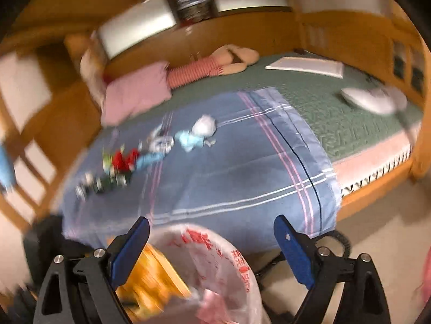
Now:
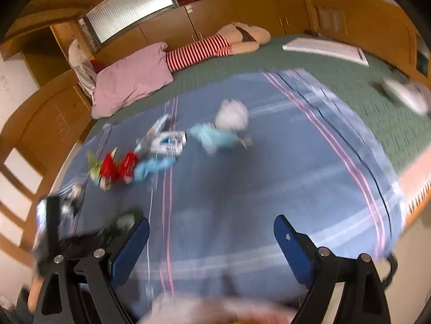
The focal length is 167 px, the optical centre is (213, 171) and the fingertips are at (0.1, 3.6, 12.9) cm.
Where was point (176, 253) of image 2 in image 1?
[156, 210]
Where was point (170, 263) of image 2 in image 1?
[152, 215]
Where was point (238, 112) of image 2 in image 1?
[207, 123]
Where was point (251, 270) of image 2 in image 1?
[202, 218]
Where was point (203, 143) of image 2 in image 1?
[182, 144]
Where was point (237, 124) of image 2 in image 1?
[205, 131]
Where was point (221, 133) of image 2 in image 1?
[194, 137]
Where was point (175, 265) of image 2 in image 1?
[155, 215]
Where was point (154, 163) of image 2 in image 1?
[150, 157]
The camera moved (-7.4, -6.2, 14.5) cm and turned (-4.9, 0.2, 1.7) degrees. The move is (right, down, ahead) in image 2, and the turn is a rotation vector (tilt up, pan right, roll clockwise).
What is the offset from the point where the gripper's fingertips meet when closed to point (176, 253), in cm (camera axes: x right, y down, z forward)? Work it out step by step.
In image 1: (156, 210)
Lens distortion: too large to triangulate
Estimated depth ≈ 22.6 cm
Right of the camera ≈ -5.6 cm
Down from the camera ≈ 12.3 cm
Offset = (right, down, depth) - fingertips = (-5.6, 12.3, 22.6) - (0.1, 3.6, 12.9) = (-5.7, 8.7, 9.7) cm
Between the fingers? no
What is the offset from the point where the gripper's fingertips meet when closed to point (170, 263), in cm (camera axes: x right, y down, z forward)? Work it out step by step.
In image 1: (152, 215)
Lens distortion: too large to triangulate
Estimated depth ≈ 21.8 cm
Right of the camera ≈ -6.5 cm
Down from the camera ≈ 13.7 cm
Offset = (right, down, depth) - fingertips = (-6.5, 13.7, 21.8) - (0.1, 3.6, 12.9) = (-6.6, 10.1, 8.9) cm
Between the fingers? no
